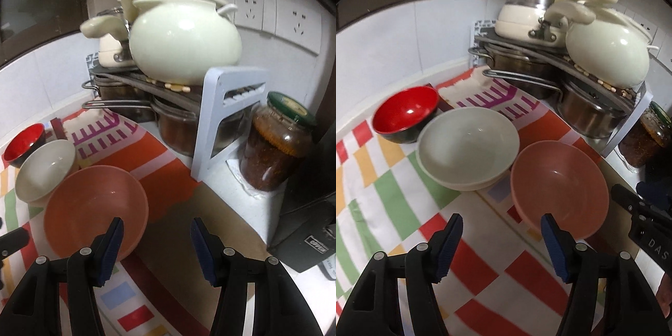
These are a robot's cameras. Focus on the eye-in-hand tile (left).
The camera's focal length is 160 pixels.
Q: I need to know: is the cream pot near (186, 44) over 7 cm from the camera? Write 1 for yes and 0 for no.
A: 1
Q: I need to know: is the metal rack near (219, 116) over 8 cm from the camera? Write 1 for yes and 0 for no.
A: 1
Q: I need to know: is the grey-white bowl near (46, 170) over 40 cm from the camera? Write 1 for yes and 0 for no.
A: 0
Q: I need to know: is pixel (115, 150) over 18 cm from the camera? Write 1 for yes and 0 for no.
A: 1
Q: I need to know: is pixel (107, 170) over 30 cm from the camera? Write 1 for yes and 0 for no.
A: 0
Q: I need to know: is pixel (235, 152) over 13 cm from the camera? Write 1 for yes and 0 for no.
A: 1
